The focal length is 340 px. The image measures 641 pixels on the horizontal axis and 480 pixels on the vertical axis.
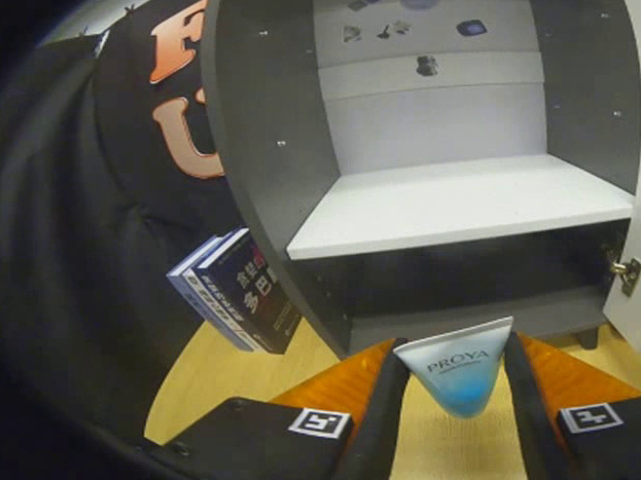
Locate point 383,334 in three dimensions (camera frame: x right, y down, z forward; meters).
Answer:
(0.081, 0.154, 0.458)

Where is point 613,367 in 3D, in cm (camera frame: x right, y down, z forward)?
(38.0, 22.1, 30.4)

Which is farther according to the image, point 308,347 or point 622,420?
point 308,347

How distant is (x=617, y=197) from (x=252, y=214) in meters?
0.39

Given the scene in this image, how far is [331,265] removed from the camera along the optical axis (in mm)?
483

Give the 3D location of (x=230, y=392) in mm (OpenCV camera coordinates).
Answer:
(-192, 306, 549)

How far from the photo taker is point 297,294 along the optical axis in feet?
1.21

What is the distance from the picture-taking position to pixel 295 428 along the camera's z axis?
0.245 feet

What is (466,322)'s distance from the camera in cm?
42.7

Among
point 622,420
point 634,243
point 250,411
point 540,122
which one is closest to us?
point 622,420

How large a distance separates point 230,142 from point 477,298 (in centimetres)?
41.1

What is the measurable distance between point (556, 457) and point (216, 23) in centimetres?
35.2

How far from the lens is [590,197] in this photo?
0.28 m

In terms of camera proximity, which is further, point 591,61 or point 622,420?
point 591,61

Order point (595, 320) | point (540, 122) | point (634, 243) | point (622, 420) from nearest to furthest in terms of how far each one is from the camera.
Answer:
point (622, 420)
point (634, 243)
point (595, 320)
point (540, 122)

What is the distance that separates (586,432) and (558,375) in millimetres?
40

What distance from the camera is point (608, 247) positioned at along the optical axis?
31.4 cm

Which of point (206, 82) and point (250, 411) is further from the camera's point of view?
point (206, 82)

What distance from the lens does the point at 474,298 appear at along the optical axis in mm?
460

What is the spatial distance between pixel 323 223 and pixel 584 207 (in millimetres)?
295

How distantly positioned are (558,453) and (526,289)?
46.6 centimetres

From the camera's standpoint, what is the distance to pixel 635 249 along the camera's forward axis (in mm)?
238

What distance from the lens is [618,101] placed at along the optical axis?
0.22 meters
